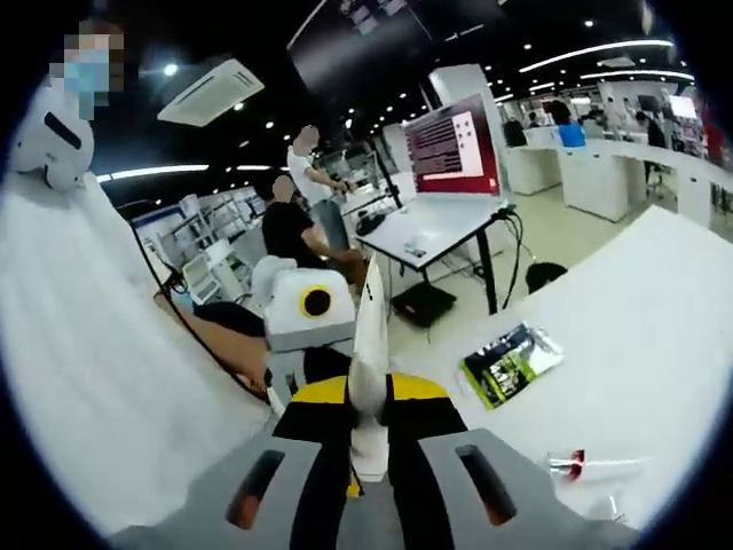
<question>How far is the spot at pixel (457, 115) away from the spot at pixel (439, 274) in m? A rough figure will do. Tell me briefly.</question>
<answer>Around 1.7 metres, point to point.</answer>
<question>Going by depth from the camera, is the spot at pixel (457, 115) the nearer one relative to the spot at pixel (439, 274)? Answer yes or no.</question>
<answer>Yes</answer>
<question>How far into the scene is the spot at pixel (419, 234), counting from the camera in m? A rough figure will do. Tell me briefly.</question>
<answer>0.5 metres, roughly.</answer>
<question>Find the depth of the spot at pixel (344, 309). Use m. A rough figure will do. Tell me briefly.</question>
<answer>Depth: 0.2 metres.</answer>
